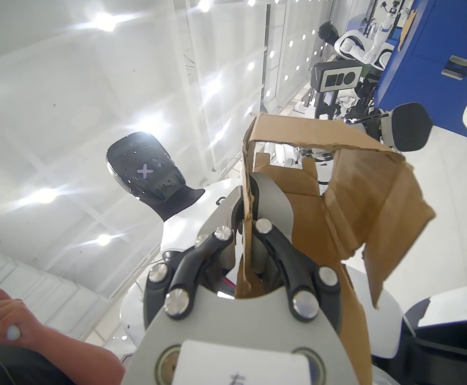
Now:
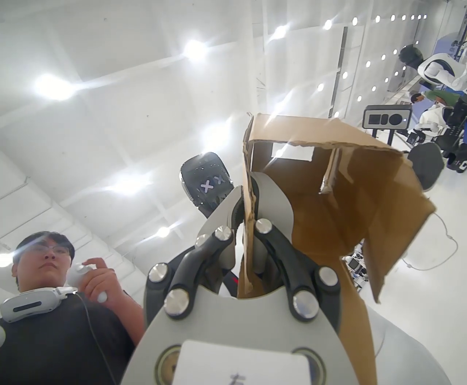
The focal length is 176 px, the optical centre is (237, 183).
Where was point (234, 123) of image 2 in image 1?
[168, 106]
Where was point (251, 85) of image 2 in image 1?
[180, 63]
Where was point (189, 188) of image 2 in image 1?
[123, 177]
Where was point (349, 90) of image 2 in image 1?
[276, 70]
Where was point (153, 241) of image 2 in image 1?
[93, 252]
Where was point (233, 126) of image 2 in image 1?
[167, 110]
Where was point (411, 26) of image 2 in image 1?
[326, 7]
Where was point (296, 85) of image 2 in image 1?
[226, 64]
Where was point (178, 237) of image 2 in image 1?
[125, 241]
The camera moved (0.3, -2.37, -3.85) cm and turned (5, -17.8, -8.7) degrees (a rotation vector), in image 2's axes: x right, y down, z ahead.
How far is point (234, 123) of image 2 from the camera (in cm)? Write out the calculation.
Match in image 1: (168, 106)
Lens distortion: small
Corrected for the turn = (168, 106) rotated by (-5, 17.8, 8.7) degrees = (237, 123)
Parallax in x = 237 − 234 = 3 px, too small to triangulate
Estimated depth ≈ 401.2 cm
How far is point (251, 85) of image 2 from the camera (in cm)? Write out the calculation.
Match in image 1: (180, 63)
Lens distortion: small
Corrected for the turn = (180, 63) rotated by (-5, 17.8, 8.7) degrees = (254, 85)
Parallax in x = 254 − 251 = 3 px, too small to triangulate
Estimated depth ≈ 378.5 cm
